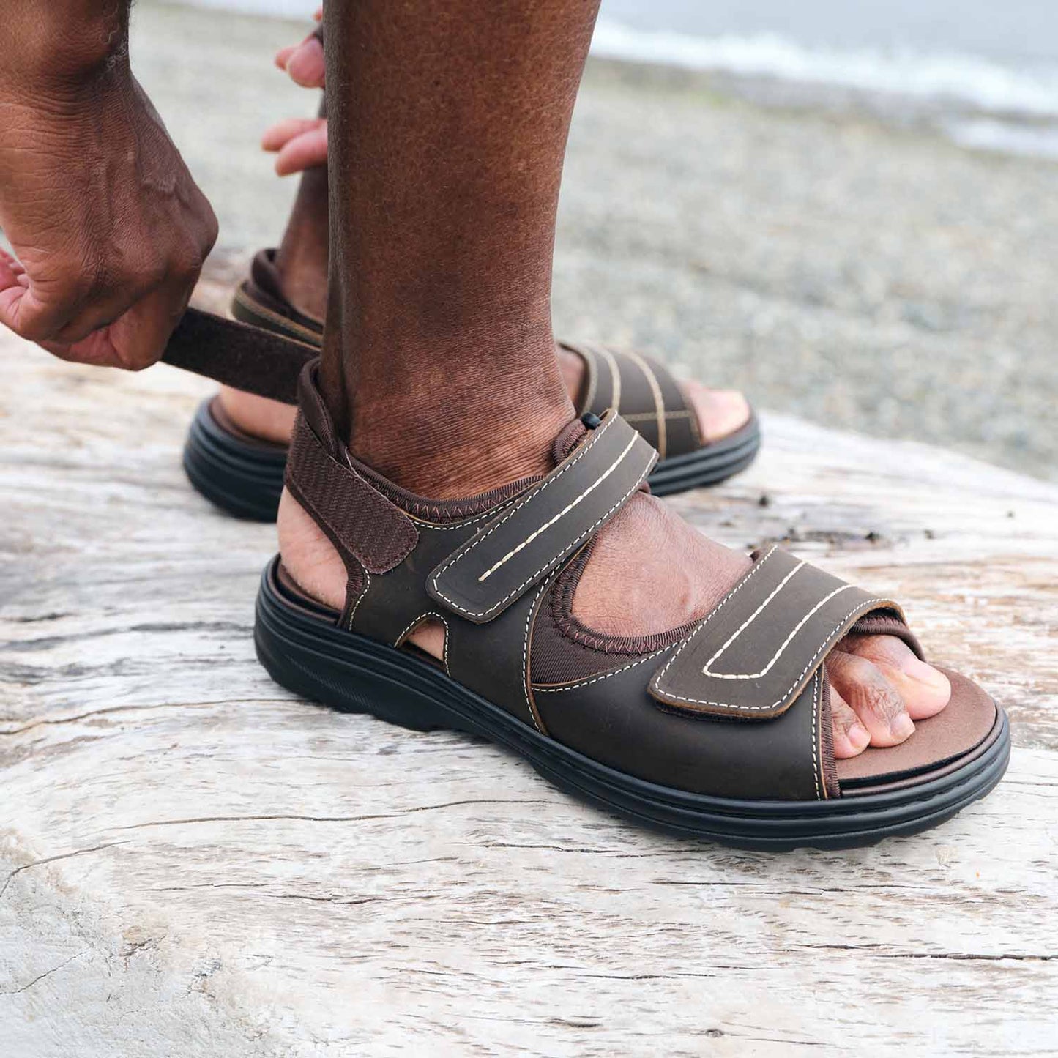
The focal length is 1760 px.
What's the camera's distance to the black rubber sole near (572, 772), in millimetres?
around 626 mm

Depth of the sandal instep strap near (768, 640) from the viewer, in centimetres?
around 60 cm

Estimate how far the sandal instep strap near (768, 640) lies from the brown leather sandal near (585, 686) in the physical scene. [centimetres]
around 6 cm

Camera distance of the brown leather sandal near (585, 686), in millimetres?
around 609 mm

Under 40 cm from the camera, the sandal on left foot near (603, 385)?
nope

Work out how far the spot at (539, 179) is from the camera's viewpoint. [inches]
around 23 in

